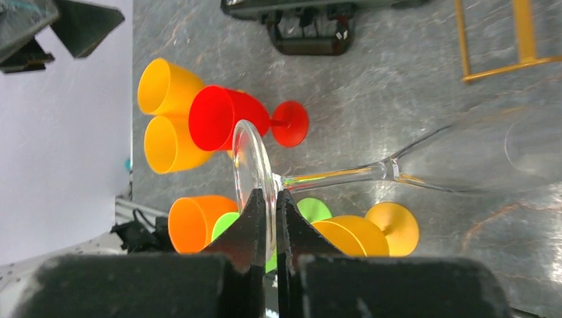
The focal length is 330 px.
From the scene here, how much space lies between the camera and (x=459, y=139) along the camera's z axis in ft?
1.25

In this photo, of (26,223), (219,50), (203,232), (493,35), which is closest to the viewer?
(493,35)

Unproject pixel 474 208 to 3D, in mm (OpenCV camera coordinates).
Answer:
(222, 57, 375)

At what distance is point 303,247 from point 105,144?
91.5cm

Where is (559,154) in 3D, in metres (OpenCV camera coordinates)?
(0.279, -0.005, 0.328)

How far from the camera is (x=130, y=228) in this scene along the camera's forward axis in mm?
605

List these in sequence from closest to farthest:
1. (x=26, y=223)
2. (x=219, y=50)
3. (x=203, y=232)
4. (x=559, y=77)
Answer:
(x=559, y=77) < (x=203, y=232) < (x=219, y=50) < (x=26, y=223)

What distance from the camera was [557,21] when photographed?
32.7 cm

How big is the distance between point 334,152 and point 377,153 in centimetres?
6.6

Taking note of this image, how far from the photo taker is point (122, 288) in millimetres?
32

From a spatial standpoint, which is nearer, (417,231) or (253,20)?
(417,231)

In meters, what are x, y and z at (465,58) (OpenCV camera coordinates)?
(0.212, -0.116, 0.374)

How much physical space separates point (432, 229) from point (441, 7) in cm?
26.9

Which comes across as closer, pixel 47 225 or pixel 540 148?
pixel 540 148

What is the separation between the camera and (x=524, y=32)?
13.10 inches

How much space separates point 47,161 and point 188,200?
534 millimetres

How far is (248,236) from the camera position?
90mm

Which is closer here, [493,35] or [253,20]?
[493,35]

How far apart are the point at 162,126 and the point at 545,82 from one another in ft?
1.54

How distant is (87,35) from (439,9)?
40.2 centimetres

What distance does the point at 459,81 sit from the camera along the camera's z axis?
38.0 centimetres

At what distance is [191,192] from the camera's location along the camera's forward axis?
69.0 cm

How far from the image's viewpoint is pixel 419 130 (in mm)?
409
